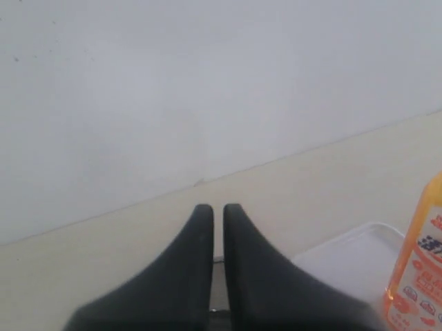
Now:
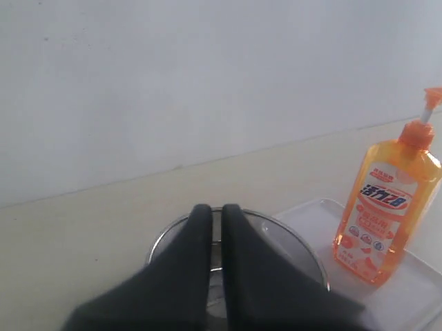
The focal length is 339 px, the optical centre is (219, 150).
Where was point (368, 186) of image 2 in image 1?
[429, 238]
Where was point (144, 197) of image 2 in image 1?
[156, 224]
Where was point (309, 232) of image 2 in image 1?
[353, 276]
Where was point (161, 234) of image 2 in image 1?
hidden
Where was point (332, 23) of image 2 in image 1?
out of view
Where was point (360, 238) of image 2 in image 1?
[419, 304]
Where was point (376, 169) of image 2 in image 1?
[439, 218]
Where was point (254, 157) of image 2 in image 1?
[291, 166]
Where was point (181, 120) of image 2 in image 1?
[195, 132]
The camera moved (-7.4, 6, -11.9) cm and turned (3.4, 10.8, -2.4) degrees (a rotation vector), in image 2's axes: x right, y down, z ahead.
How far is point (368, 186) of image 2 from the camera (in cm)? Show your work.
Match in image 1: (429, 238)
Lens distortion: small
Without the rotation = (429, 238) rotated by (-3.4, -10.8, 2.4) degrees = (348, 258)
Parallax in y = 258 - 186 = 72 px
Pixels from centre = 258 - 150 = 108 px
Depth = (focal length · move down - pixels from centre · move ahead) / parallax = (339 · 6 - 108 · (-11.9)) / 72 = (2034 - (-1285.2)) / 72 = 3319.2 / 72 = 46.1 cm
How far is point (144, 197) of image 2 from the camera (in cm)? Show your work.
Match in image 1: (156, 224)
Lens distortion: small
Without the rotation = (156, 224) rotated by (-3.4, -10.8, 2.4) degrees = (81, 246)
Parallax in x = 81 - 144 = -63 px
Pixels from centre = 81 - 219 = -138 px
Depth = (focal length · move right - pixels from centre · move ahead) / parallax = (339 · (-7.4) - (-138) · (-11.9)) / (-63) = (-2508.6 - 1642.2) / (-63) = -4150.8 / (-63) = 65.9 cm
